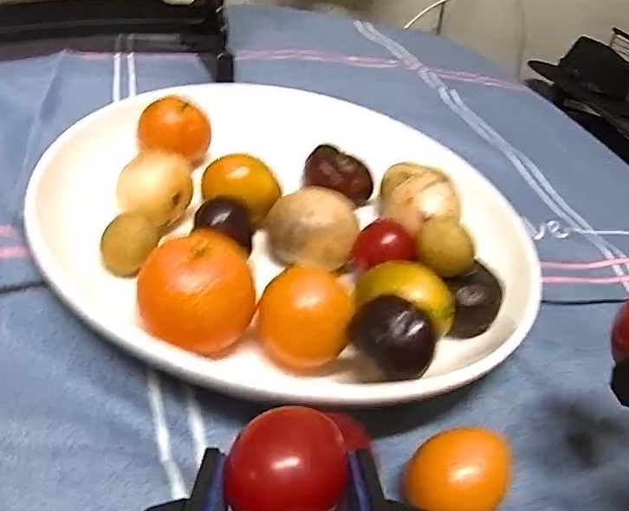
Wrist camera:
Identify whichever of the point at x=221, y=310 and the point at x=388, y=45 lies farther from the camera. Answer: point at x=388, y=45
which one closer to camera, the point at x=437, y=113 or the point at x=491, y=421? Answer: point at x=491, y=421
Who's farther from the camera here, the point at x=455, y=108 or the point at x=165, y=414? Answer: point at x=455, y=108
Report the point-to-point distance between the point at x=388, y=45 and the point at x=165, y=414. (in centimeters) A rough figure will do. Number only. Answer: 55
